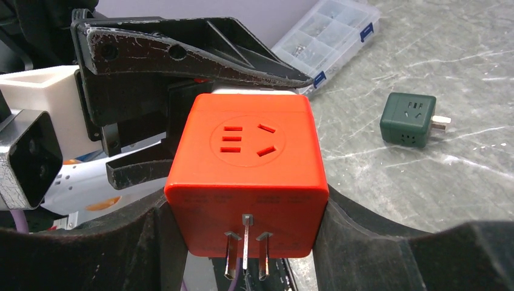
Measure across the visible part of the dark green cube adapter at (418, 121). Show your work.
Actual span ≈ 8.3 cm
Endpoints: (381, 117), (447, 124)
Span in pixels = √((447 − 381)² + (124 − 117)²) = 66 px
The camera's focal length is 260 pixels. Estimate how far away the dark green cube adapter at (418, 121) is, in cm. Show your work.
Depth = focal length × actual span ÷ span in pixels = 260 × 8.3 ÷ 66 = 32.7 cm
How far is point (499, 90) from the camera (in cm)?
35.5
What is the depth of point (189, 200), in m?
0.098
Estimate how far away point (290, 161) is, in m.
0.100
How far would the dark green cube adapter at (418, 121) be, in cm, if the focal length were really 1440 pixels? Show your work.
Depth = focal length × actual span ÷ span in pixels = 1440 × 8.3 ÷ 66 = 181.1 cm
